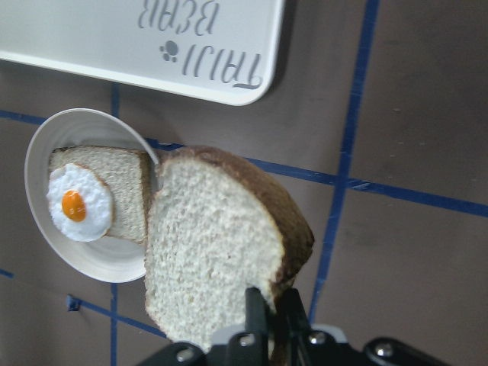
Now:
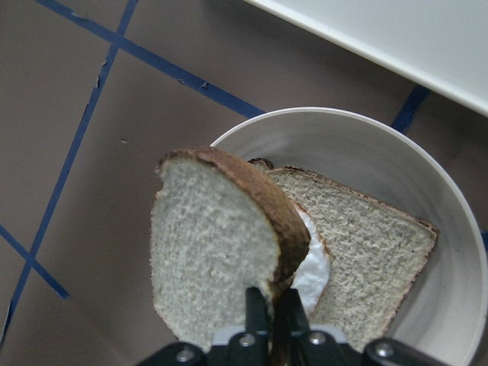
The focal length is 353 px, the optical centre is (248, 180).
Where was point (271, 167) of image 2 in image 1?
[67, 150]
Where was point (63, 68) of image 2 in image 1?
out of view
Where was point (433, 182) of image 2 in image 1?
[124, 129]
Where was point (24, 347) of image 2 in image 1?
[4, 320]
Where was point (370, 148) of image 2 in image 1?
[99, 122]
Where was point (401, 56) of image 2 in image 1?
[98, 65]
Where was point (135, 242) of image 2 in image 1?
[29, 225]
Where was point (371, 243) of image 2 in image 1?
[119, 171]
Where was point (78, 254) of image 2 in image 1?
[4, 247]
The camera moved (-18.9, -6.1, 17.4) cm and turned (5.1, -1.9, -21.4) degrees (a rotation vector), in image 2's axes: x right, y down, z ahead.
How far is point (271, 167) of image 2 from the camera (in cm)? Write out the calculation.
Same point in image 1: (67, 150)
Lens distortion: small
Corrected for the turn = (67, 150) rotated by (-5.1, 1.9, 21.4) degrees = (100, 121)
Disparity in x = 100 − 271 = -171 px
Pixels from centre = 100 − 248 = -148 px
Depth = (focal length × move right − pixels from centre × move ahead) / disparity = (353 × (-18.9) − (-148) × 17.4) / (-171) = (-6671.7 − (-2575.2)) / (-171) = -4096.5 / (-171) = 24.0 cm
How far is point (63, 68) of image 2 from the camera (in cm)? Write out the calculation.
Same point in image 1: out of view, so can't triangulate
Depth ≈ 33.6 cm
